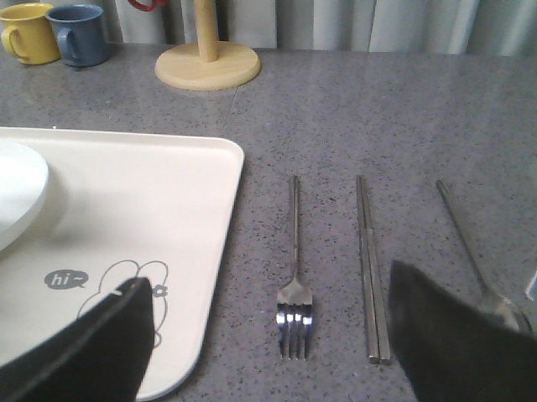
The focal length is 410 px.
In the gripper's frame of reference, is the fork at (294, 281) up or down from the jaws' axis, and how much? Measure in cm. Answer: down 9.5 cm
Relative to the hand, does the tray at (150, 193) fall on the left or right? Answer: left
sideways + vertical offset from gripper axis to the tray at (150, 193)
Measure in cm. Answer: left 11.1 cm / down 6.4 cm
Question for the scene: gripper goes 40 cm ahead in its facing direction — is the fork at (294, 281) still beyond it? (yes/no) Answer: no
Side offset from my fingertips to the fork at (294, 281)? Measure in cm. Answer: right 1.6 cm
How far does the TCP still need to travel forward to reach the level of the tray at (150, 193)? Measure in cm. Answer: ~25.8 cm
